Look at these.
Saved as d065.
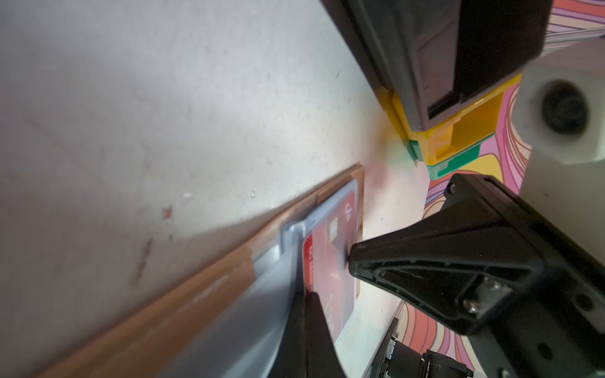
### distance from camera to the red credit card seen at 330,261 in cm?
10.8 cm

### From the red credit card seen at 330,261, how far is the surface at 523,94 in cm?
10.7 cm

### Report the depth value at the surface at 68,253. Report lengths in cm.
3.7 cm

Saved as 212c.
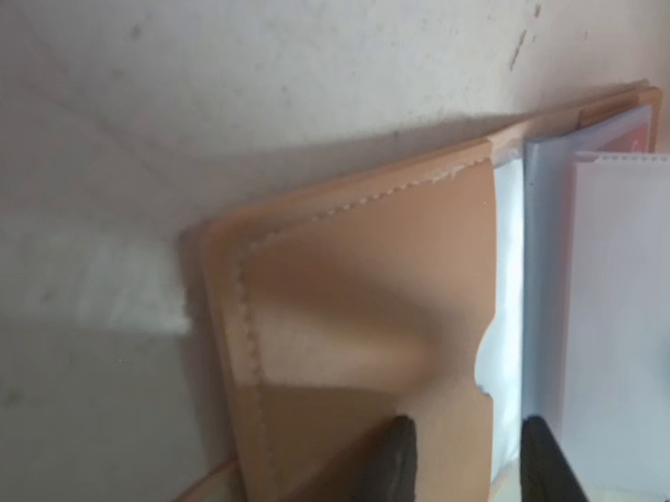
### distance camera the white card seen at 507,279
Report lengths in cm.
11.1 cm

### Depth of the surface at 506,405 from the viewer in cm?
12.8 cm

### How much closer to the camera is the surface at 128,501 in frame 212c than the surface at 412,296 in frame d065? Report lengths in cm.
4.2 cm

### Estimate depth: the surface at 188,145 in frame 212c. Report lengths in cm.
6.8 cm

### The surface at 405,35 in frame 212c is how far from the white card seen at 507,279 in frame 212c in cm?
6.2 cm

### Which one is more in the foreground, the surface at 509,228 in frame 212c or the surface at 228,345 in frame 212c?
The surface at 228,345 in frame 212c

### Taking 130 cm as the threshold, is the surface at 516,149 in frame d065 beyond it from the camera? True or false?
False

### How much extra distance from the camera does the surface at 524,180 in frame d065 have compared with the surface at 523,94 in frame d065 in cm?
3.2 cm

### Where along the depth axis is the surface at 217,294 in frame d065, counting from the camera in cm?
6.4 cm

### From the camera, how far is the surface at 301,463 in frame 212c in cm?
9.0 cm

